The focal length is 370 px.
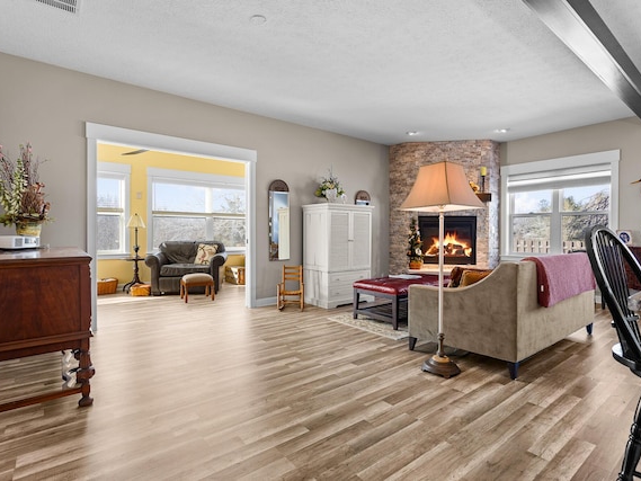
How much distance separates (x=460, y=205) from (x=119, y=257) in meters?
6.32

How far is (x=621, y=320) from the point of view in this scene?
1383 millimetres

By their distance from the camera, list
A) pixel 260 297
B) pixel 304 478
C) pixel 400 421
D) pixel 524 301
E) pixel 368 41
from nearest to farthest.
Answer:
pixel 304 478 < pixel 400 421 < pixel 524 301 < pixel 368 41 < pixel 260 297

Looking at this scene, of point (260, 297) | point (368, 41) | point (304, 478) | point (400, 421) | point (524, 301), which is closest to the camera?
point (304, 478)

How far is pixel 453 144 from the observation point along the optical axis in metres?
6.72

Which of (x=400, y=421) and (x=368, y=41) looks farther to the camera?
(x=368, y=41)

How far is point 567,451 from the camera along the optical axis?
186cm

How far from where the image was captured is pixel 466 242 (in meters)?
6.77

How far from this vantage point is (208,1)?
8.92 ft

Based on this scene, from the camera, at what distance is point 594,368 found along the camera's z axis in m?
2.96

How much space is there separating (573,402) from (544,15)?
259 centimetres

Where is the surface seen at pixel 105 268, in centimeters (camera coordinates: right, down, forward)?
(-394, 51, 676)

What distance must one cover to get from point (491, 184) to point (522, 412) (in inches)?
201

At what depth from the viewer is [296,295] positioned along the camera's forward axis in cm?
569

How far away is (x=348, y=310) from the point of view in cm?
519

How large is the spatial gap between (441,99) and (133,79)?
3621mm

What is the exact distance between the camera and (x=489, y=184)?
6.54m

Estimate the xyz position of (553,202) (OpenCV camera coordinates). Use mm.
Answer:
(3862, -636, 6311)

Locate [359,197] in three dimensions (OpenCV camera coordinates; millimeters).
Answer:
(689, -755, 6623)

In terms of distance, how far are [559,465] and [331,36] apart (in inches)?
129

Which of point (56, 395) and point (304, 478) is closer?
point (304, 478)

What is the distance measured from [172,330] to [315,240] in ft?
7.91
